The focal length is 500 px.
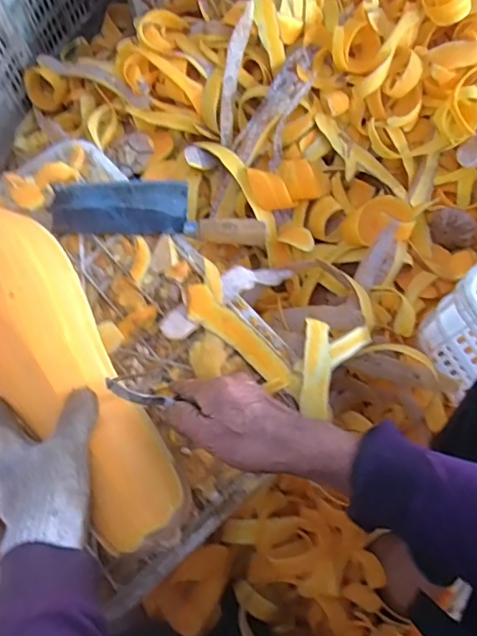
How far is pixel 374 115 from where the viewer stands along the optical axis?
2.478 feet

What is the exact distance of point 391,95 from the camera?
0.742 meters

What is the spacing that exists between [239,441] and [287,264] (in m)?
0.411

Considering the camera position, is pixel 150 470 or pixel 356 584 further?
pixel 356 584

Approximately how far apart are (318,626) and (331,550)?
121 mm

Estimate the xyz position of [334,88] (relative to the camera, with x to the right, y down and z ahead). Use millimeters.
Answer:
(151, -361, 776)

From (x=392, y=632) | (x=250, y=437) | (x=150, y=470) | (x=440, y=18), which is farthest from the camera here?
(x=440, y=18)

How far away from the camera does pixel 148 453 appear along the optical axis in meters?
0.479

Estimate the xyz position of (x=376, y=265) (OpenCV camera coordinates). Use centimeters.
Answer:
(21.4, -8.2, 77.7)

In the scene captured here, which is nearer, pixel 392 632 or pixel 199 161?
pixel 392 632

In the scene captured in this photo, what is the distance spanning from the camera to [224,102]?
2.569 ft

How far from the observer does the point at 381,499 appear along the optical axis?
1.284 feet

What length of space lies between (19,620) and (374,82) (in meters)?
0.764

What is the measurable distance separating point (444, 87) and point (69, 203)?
1.813ft

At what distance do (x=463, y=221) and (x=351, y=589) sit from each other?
0.569m

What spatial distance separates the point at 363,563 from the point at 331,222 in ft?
1.617

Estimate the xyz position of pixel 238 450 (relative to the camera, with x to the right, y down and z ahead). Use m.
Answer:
(0.000, 0.110, 0.424)

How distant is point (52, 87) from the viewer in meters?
0.909

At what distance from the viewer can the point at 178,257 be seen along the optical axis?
0.633m

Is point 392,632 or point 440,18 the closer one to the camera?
point 392,632

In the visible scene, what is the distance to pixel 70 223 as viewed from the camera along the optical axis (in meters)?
0.647

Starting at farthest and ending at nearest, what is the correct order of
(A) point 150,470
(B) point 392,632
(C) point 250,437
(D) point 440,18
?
1. (D) point 440,18
2. (B) point 392,632
3. (A) point 150,470
4. (C) point 250,437

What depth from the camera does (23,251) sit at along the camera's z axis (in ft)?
1.655
